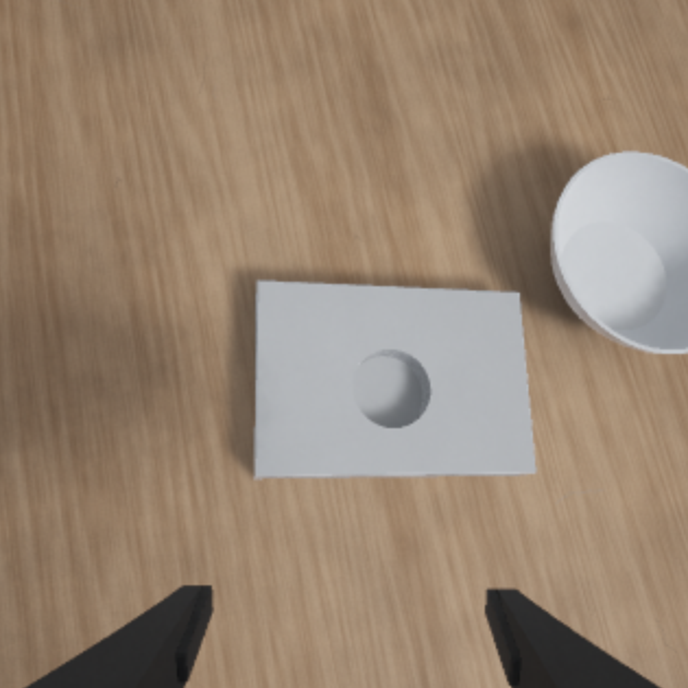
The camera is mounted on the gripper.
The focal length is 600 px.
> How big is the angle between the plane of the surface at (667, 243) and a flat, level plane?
about 49 deg
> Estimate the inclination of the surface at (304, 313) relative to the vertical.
about 90 deg
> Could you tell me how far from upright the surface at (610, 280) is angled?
about 90 deg
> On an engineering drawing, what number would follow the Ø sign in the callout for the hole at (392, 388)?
about 1 in
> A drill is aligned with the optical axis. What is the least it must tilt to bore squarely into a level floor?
about 19 deg
